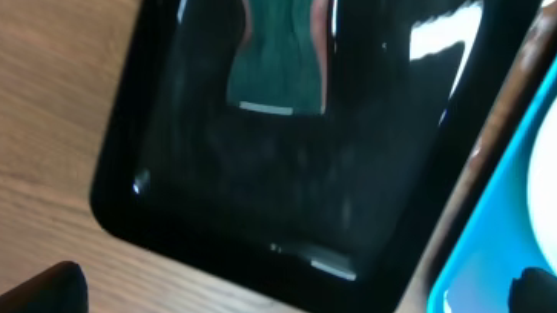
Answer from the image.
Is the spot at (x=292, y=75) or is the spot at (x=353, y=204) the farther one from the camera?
the spot at (x=353, y=204)

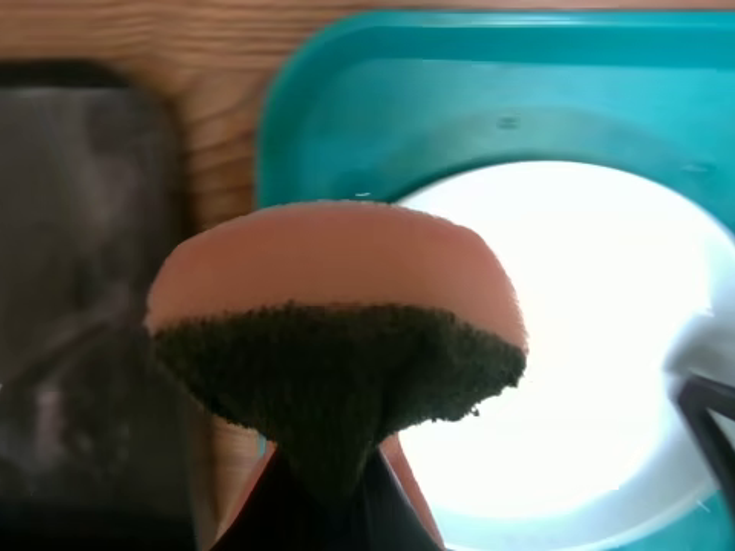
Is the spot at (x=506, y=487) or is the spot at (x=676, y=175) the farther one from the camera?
the spot at (x=506, y=487)

